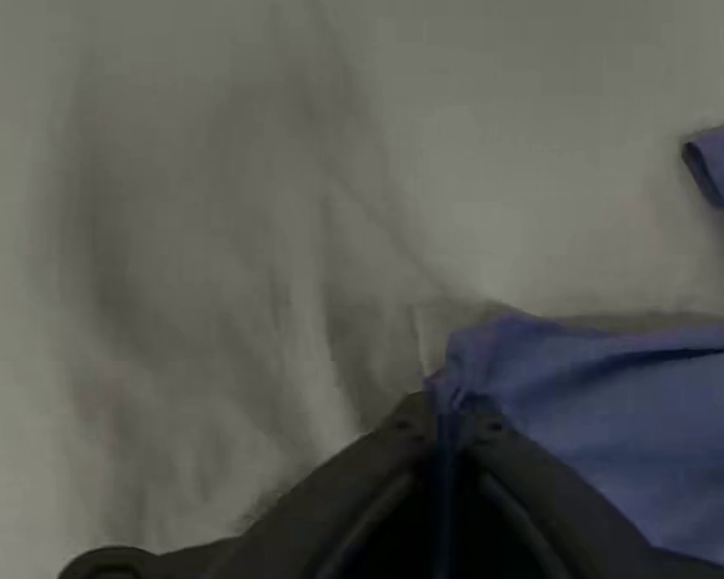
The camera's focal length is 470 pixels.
**At what distance from the camera does the surface at (417, 322) appear? Report lengths in cm. Leave out the unit.**
14.6

**The surface at (566, 440) — depth? Report lengths in cm. Leave out the unit.**
15.1

**How far away from the viewer does the surface at (58, 245) sit? Report lengths in cm. Leave out the unit.**
13.9

**Give me the range from the camera to the surface at (342, 218). Report lengths in cm. Leave out the unit.**
14.9

**Tell me how far it is between the surface at (566, 440) and the surface at (342, 218). Report lengths in cm. Leave out the unit.**
10.9

**What's the depth of the surface at (701, 519) in this frame? Report lengths in cm. Leave out the unit.**
15.2

**What's the straight distance from the surface at (575, 226) over to the surface at (701, 519)? Report lengths in cm. Leave out the unit.**
14.2

